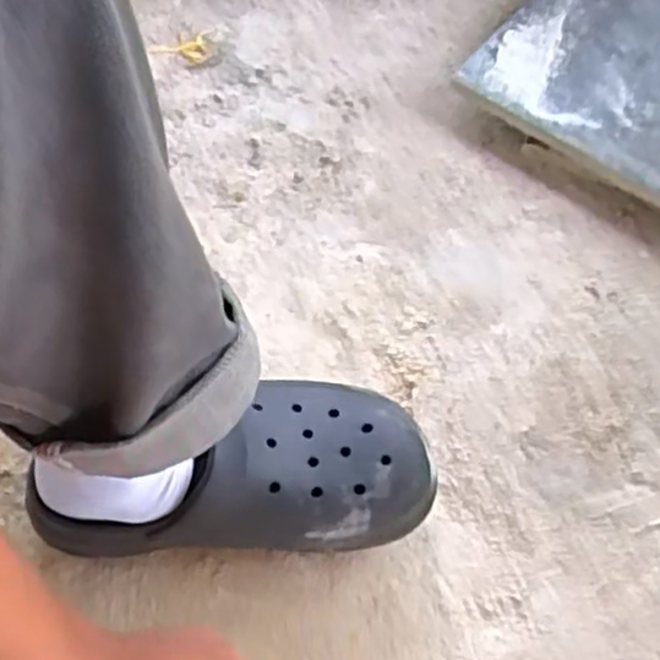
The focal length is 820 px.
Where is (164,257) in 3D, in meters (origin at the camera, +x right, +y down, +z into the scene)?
(-0.063, -0.028, 0.303)

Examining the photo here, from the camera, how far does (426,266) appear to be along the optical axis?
69.1 cm

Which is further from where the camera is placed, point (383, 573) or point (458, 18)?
point (458, 18)

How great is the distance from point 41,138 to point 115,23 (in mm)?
44

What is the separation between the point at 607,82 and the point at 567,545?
16.39 inches

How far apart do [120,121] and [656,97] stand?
63.9 centimetres

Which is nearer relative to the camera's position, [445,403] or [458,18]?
[445,403]

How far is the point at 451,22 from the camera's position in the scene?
2.761 feet

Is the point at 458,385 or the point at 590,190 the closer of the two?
the point at 458,385

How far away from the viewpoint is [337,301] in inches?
26.47

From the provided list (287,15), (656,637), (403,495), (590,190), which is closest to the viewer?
(403,495)

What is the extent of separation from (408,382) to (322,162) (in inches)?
8.95

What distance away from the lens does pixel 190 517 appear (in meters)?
0.52

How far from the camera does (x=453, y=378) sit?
650 millimetres

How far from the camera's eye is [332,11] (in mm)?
835

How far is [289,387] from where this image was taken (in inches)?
22.72

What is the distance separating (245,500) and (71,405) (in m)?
0.16

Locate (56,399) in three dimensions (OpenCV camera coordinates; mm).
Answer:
(-130, 33, 380)

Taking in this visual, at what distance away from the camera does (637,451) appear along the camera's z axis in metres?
0.65

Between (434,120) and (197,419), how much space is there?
0.47 m

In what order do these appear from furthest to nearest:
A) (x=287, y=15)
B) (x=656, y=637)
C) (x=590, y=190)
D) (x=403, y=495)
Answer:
(x=287, y=15) → (x=590, y=190) → (x=656, y=637) → (x=403, y=495)

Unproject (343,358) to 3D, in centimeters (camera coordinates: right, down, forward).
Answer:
(0.9, 2.1, 65.0)

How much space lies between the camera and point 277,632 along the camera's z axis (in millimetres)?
563
